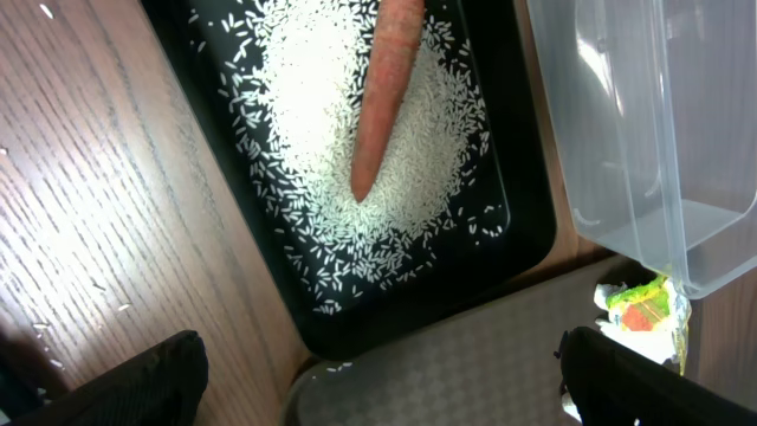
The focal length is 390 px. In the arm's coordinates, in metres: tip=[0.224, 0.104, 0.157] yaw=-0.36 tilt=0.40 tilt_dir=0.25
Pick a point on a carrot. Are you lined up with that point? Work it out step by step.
Carrot: pixel (398, 31)
Spot straight below the gripper: (296, 208)
Gap right in the image ≈ 0.056 m
Gap up in the image ≈ 0.104 m
Image right, in the arm's axes = (cos(yaw), sin(yaw)) = (cos(-0.36), sin(-0.36)) = (0.936, -0.352)
Image up, in the arm's axes = (-sin(yaw), cos(yaw)) = (0.352, 0.936)
Move = gap right * image right + gap up * image up = 0.056 * (0.936, -0.352) + 0.104 * (0.352, 0.936) = (0.089, 0.078) m
Target = tip + move = (0.224, 0.104) + (0.089, 0.078) = (0.313, 0.182) m
Length of the move = sqrt(0.089^2 + 0.078^2) = 0.118 m
Lined up (within 0.02 m)? 0.118 >= 0.02, so no
